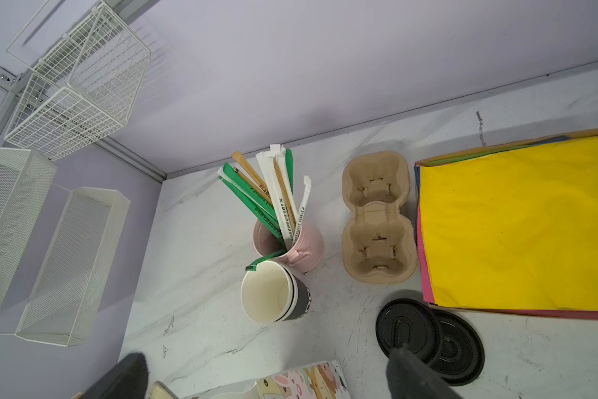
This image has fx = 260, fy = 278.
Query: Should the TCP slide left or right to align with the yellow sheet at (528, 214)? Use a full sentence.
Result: To line up with the yellow sheet at (528, 214), the gripper must shift right.
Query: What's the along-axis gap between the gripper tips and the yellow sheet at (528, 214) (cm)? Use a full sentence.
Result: The along-axis distance from the fingertips to the yellow sheet at (528, 214) works out to 23.1 cm.
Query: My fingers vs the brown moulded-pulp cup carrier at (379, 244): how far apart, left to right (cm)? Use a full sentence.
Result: The left/right gap between the gripper fingers and the brown moulded-pulp cup carrier at (379, 244) measures 19.3 cm right.
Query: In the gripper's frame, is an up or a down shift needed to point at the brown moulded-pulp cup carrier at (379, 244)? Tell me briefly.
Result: Shift down.
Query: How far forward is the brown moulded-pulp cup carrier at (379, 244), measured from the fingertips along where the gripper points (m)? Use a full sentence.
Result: Along the tool axis, the brown moulded-pulp cup carrier at (379, 244) sits beyond the tool tip by 0.311 m.
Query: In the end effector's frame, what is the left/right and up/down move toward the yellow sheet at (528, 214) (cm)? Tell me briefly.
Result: You'd move 33.1 cm right and 5.1 cm down.
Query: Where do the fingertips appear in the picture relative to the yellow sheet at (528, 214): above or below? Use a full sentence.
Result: The fingertips appear below the yellow sheet at (528, 214) in the picture.
